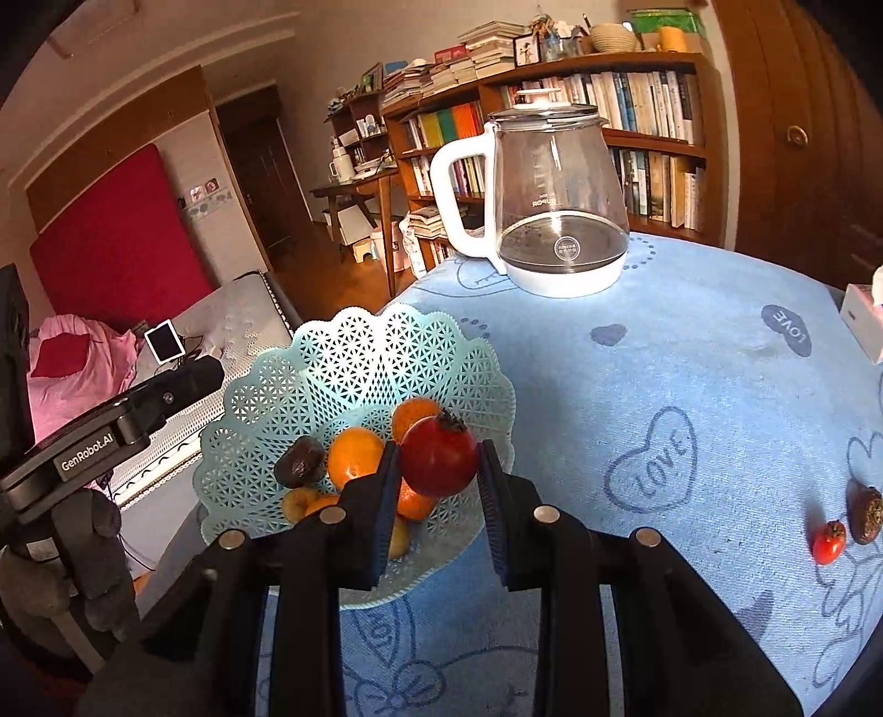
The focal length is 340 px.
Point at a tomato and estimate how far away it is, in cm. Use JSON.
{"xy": [440, 451], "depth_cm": 11.1}
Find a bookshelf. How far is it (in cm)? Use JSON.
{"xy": [485, 93], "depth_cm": 95.9}
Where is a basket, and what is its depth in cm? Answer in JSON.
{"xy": [347, 369], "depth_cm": 27.0}
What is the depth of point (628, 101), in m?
0.643
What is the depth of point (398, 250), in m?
2.258
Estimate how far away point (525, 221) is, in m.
0.296
